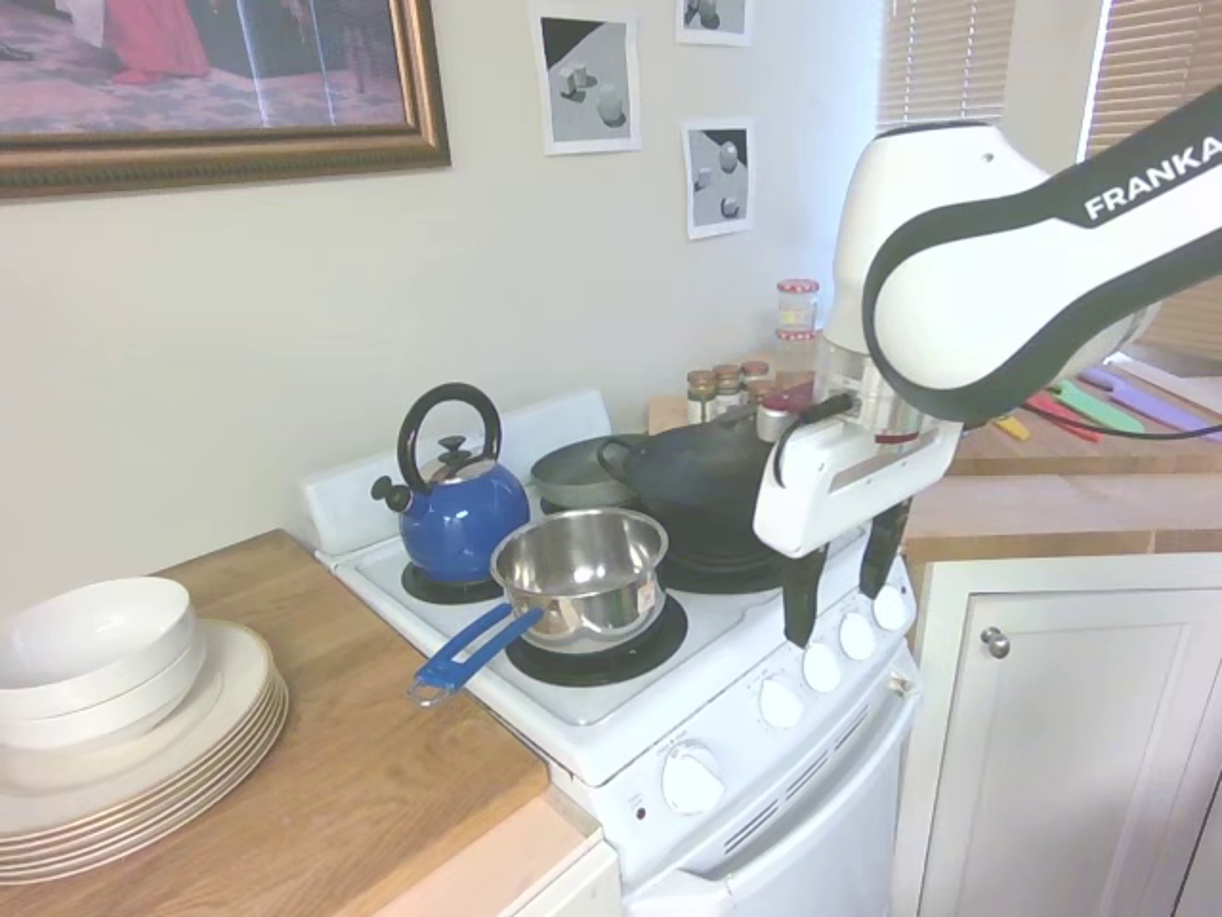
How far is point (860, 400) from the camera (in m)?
0.47
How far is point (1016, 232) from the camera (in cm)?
31.2
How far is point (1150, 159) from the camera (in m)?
0.28
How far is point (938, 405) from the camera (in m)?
0.37
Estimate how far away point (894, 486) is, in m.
0.53
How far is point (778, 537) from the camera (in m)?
0.48
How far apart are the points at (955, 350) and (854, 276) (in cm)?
13.7
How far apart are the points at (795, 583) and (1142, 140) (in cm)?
33.9
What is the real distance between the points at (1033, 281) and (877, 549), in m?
0.32
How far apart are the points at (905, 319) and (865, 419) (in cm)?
13.9
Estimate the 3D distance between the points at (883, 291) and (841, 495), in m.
0.17
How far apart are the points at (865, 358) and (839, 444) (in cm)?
5.6
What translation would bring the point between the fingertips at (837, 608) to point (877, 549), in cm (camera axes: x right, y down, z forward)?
3.3, -4.6, 0.5
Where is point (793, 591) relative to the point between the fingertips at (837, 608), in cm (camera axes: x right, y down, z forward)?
-4.4, -2.1, -4.1
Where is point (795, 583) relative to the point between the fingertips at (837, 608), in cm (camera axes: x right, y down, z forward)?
-4.4, -2.7, -4.6
